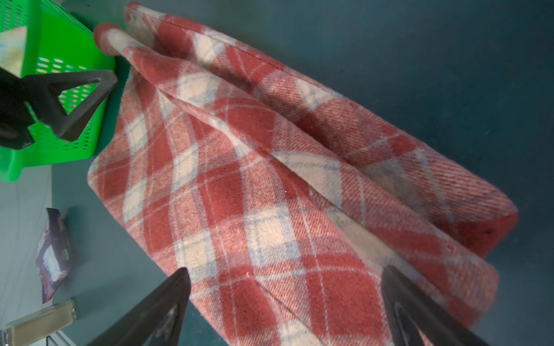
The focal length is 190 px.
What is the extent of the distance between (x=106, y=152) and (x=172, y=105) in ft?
0.484

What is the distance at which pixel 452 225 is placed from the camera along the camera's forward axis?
114mm

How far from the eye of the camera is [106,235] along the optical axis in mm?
348

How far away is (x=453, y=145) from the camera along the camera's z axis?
12.4 cm

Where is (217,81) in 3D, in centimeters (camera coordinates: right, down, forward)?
(-5.1, -7.0, 16.3)

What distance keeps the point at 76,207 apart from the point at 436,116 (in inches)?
24.27

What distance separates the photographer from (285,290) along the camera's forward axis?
0.488 feet

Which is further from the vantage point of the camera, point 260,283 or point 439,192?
point 260,283

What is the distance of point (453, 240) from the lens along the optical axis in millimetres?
97

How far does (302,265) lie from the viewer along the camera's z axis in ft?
0.477

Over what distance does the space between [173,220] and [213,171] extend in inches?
2.80

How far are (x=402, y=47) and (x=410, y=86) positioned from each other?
0.089 ft

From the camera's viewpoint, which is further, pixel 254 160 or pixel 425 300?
pixel 254 160

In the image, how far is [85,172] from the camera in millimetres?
391

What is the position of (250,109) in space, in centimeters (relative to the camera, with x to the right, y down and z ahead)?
(-2.1, -4.3, 14.5)

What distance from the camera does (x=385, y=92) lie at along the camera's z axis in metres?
0.142

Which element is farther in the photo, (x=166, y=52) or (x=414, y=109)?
(x=166, y=52)

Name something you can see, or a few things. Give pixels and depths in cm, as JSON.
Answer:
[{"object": "purple wrapper", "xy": [53, 254], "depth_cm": 39.8}]
